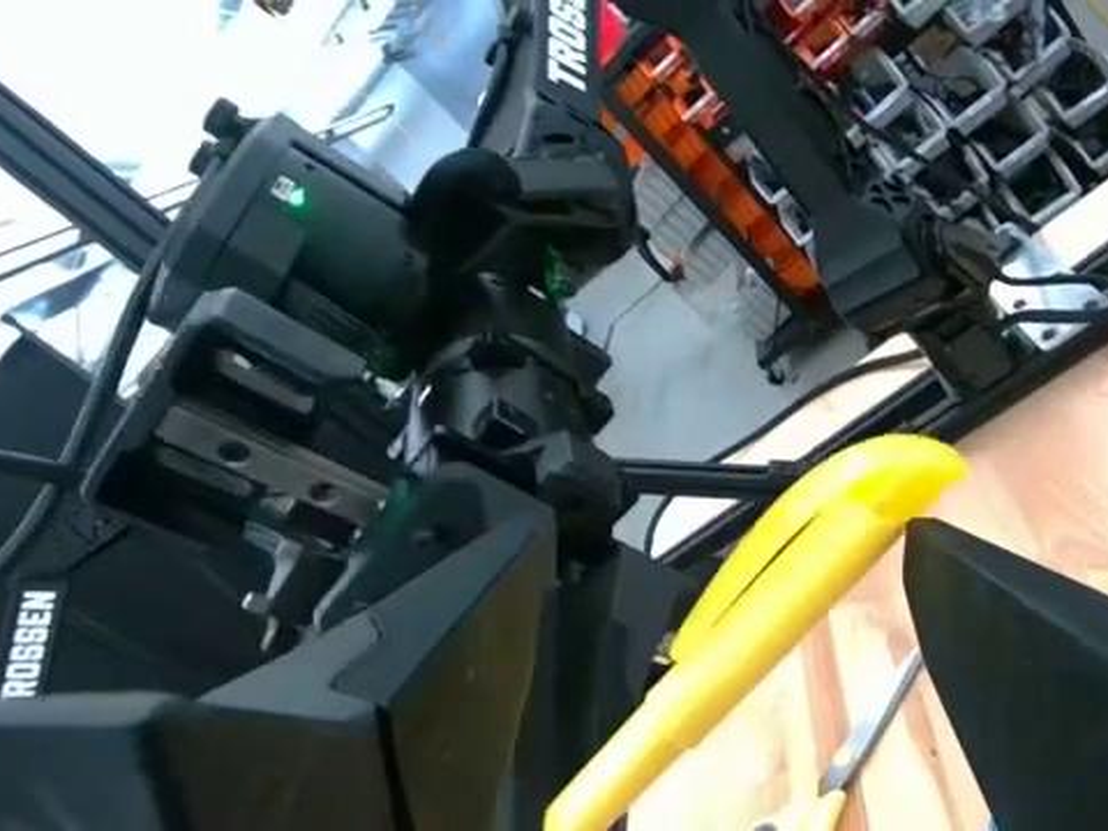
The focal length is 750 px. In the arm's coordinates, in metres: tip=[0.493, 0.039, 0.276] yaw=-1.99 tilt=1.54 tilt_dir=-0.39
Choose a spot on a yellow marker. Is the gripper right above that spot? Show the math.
Yellow marker: at (792, 587)
Spot straight below the gripper: (752, 575)
Error right in the image ≈ 0.005 m
Error up in the image ≈ -0.006 m
Image right, in the arm's axes = (cos(yaw), sin(yaw)) = (cos(-1.99), sin(-1.99)) = (-0.407, -0.913)
Image up, in the arm's axes = (-sin(yaw), cos(yaw)) = (0.913, -0.407)
Move = error right · image right + error up · image up = 0.005 · (-0.407, -0.913) + (-0.006) · (0.913, -0.407) = (-0.008, -0.002) m
Target = tip + move = (0.493, 0.039) + (-0.008, -0.002) = (0.485, 0.037) m
Length of the move = √((-0.008)² + (-0.002)²) = 0.008 m
Lined up (within 0.02 m)? 0.008 < 0.02, so yes
